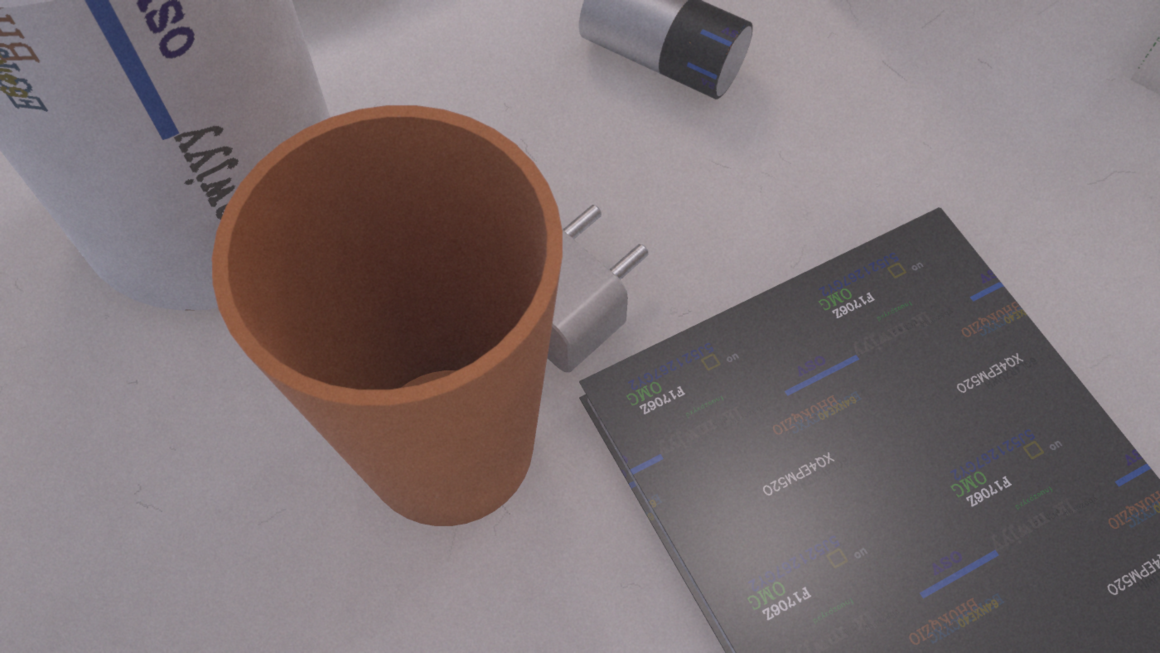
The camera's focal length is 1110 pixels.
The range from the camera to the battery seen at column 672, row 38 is 34.5cm.
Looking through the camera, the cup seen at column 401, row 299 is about 28.1cm away.
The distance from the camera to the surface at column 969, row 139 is 35.4cm.
